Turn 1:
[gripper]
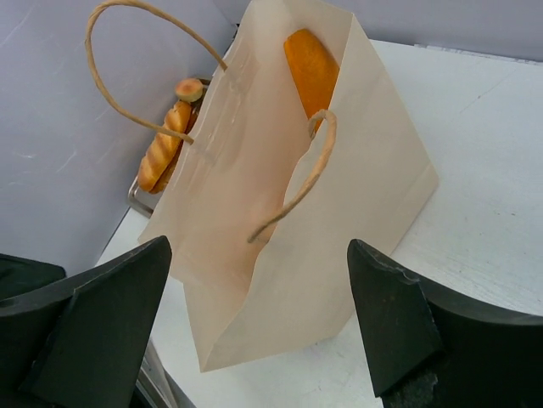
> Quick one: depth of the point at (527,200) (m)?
0.416 meters
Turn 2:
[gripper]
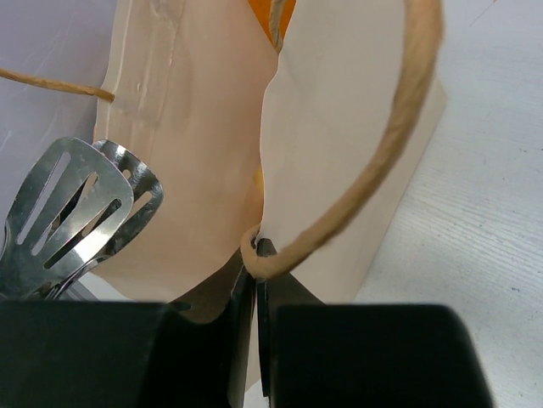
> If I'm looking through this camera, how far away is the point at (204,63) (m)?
0.253 meters
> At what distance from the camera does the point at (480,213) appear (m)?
0.357 meters
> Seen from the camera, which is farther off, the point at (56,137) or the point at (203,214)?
The point at (56,137)
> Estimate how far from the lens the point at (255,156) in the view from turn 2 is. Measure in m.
0.328 meters
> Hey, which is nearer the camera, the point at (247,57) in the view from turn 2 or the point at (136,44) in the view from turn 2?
The point at (136,44) in the view from turn 2
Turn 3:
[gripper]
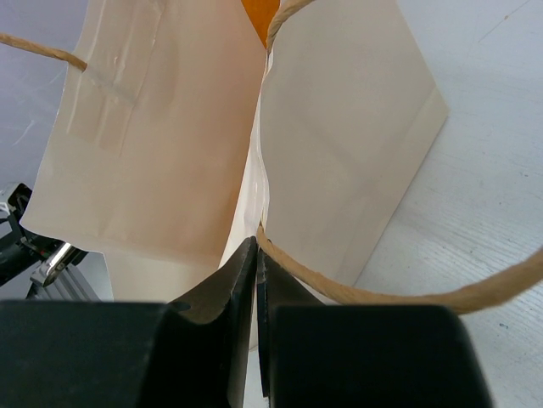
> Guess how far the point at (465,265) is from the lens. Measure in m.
0.331 meters
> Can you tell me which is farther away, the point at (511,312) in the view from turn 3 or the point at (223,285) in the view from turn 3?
The point at (511,312) in the view from turn 3
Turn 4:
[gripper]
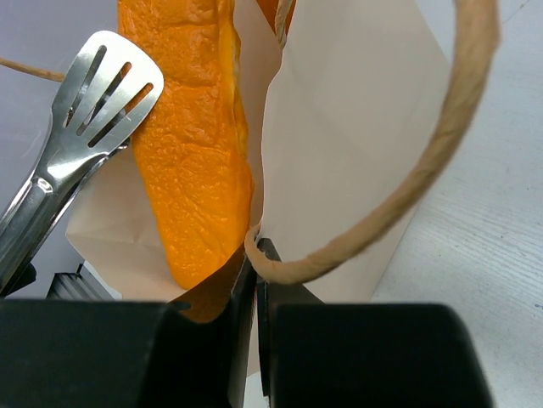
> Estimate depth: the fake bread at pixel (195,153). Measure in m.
0.168 meters
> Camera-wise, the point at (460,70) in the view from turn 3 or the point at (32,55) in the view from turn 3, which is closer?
The point at (460,70) in the view from turn 3
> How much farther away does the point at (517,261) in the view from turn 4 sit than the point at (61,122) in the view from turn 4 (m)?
0.148 meters
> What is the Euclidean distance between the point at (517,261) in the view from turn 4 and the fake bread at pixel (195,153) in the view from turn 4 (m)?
0.340 meters
